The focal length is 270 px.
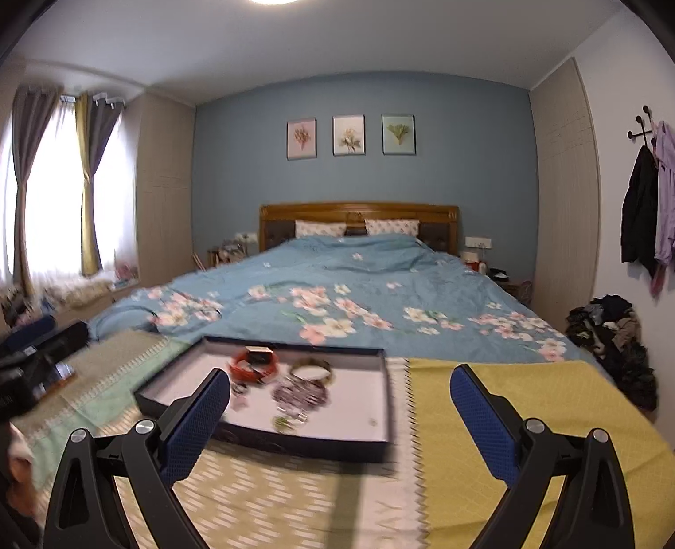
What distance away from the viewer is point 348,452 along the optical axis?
206mm

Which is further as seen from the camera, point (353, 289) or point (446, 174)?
point (446, 174)

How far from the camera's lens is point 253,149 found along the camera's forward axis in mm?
2516

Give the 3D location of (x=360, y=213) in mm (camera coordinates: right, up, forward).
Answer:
(201, 541, 2354)

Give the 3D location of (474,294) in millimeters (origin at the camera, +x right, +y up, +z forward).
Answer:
(591, -79, 1069)

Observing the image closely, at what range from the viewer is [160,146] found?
7.034 feet

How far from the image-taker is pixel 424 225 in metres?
2.188

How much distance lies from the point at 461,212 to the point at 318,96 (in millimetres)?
1765

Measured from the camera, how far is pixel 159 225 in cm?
230.8

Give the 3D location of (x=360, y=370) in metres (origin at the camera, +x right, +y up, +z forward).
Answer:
(0.033, -0.139, 0.376)

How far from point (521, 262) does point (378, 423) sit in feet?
8.536

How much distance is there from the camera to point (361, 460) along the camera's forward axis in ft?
0.681

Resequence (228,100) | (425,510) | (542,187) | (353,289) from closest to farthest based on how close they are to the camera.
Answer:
(425,510) < (353,289) < (542,187) < (228,100)

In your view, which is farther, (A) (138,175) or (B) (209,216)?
(B) (209,216)

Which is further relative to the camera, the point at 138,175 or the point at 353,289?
the point at 138,175

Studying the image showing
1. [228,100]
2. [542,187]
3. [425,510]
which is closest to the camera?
[425,510]

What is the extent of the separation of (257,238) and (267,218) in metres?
0.250

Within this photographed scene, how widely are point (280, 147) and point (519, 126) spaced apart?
238.8cm

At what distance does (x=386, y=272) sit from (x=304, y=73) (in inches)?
87.47

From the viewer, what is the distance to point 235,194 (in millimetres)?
2645

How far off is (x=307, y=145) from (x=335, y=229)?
36.25 inches

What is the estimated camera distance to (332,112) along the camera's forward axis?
229.7cm

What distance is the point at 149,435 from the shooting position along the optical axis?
5.3cm
